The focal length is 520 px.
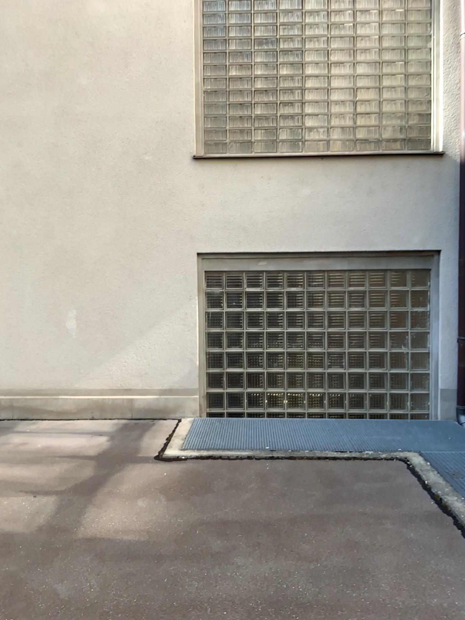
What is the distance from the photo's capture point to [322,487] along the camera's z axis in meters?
3.51

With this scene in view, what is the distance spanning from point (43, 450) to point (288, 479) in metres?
2.04

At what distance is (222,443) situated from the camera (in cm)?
445

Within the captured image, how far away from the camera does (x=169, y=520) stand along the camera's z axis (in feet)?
9.98

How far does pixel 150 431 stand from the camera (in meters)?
4.80

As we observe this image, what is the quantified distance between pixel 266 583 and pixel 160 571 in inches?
20.6

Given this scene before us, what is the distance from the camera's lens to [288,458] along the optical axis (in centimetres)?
411

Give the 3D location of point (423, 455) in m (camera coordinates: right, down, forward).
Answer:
(1.49, 1.15, 4.06)

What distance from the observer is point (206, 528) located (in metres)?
2.94

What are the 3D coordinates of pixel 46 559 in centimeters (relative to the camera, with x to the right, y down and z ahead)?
(-95, 127, 263)

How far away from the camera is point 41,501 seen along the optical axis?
3312mm

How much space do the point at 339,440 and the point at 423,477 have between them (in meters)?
0.94

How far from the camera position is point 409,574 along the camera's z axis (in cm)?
245

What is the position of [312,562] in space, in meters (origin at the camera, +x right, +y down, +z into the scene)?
(0.39, 1.25, 2.56)

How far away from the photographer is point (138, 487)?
3.54m
